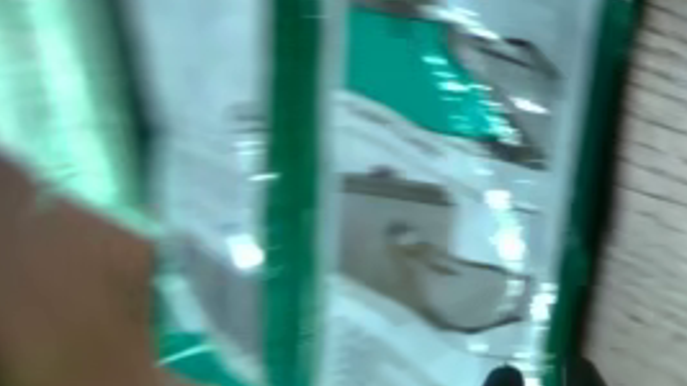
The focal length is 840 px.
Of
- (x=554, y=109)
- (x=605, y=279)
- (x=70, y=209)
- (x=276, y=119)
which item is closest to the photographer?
(x=554, y=109)

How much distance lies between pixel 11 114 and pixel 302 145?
10.7cm

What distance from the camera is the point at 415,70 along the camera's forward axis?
15.9 centimetres

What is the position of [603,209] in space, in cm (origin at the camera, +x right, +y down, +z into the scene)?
(5.2, 0.4, 16.1)

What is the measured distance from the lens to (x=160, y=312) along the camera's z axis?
0.901ft

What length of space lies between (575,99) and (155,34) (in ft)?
0.385

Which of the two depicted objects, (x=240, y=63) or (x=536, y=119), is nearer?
(x=536, y=119)

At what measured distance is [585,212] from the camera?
156 mm

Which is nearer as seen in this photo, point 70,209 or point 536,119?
point 536,119

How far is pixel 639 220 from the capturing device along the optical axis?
15.6 cm

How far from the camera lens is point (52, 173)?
265mm

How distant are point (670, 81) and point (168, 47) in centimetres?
12.6

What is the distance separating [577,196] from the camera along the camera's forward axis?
0.151m

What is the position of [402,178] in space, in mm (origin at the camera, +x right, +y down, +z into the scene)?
(13, -3, 174)

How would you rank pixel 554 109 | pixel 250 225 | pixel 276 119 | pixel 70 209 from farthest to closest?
pixel 70 209, pixel 250 225, pixel 276 119, pixel 554 109

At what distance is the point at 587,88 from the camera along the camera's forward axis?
0.456 feet

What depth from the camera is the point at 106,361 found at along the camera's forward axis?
0.346 m

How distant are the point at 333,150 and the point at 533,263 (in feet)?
0.171

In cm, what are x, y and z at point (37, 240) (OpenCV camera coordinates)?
(-11.0, 1.7, 34.3)

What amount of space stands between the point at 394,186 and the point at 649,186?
5.3cm

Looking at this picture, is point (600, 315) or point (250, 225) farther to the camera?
point (250, 225)

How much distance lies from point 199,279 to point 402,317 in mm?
75

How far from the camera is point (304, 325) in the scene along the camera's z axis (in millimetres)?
217
